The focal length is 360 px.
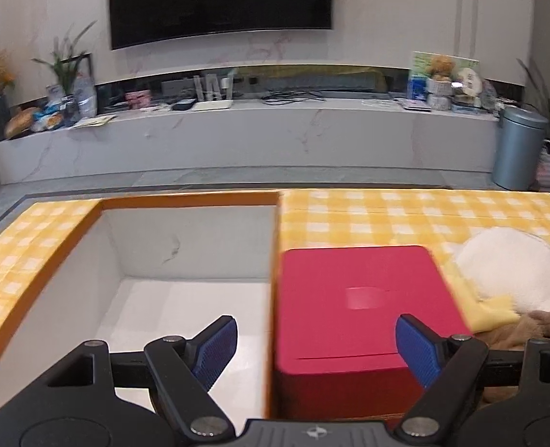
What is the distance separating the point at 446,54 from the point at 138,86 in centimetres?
165.7

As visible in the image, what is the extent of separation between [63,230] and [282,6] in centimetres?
142.9

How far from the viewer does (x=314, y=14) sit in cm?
147.4

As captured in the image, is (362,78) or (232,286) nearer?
(232,286)

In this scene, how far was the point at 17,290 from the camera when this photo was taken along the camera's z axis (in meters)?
0.405

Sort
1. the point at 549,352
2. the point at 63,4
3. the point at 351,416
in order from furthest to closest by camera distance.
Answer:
the point at 63,4
the point at 351,416
the point at 549,352

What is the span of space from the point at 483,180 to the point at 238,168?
1207 millimetres

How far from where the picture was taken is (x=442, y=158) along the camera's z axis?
1.622 metres

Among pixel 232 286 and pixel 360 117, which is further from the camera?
pixel 360 117

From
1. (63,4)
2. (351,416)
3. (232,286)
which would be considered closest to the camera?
(351,416)

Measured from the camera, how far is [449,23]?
148.5 cm

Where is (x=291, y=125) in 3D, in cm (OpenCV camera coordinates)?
(6.9, -44.9, 162.0)

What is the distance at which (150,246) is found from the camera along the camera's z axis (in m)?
0.391

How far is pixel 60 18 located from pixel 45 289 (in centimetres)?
211.4

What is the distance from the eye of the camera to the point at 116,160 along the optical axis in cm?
175.8

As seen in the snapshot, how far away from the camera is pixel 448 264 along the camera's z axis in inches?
12.15

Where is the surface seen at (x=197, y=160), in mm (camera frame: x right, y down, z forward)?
(-384, -311, 1733)

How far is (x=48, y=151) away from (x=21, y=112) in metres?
0.347

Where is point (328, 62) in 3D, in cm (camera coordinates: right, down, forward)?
(25.1, -81.5, 167.6)

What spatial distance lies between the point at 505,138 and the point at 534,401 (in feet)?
5.748

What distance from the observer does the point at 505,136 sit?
4.619 feet

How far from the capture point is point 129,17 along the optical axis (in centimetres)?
151.2
